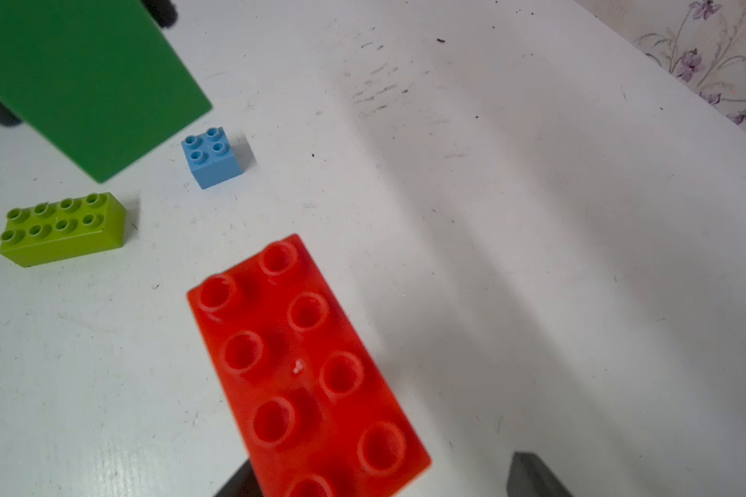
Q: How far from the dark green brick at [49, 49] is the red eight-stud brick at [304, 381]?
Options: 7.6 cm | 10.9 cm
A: 7.6 cm
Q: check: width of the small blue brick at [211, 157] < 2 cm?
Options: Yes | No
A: No
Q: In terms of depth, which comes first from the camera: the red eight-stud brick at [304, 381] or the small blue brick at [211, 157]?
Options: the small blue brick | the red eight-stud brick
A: the red eight-stud brick
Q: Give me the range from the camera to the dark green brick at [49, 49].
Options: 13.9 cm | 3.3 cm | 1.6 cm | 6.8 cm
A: 6.8 cm
